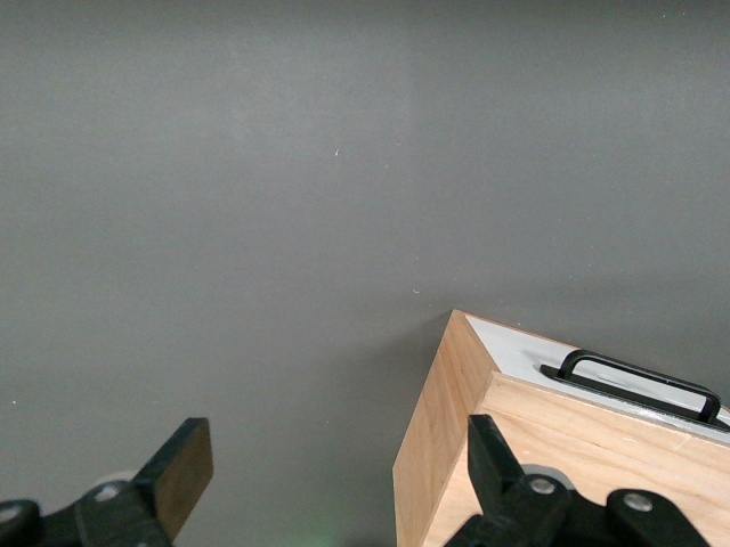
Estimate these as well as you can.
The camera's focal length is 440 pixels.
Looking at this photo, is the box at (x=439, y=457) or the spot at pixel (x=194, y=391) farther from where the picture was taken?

My answer is the spot at pixel (x=194, y=391).

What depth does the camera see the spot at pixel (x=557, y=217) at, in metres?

I'd say 0.565 metres.

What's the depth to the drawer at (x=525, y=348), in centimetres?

About 51.5 centimetres.

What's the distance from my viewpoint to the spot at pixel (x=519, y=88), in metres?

Roughly 0.533 metres.

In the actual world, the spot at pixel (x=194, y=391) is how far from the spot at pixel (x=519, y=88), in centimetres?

That's roughly 59.1 centimetres.

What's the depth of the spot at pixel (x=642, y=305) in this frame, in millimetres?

Approximately 588 millimetres.

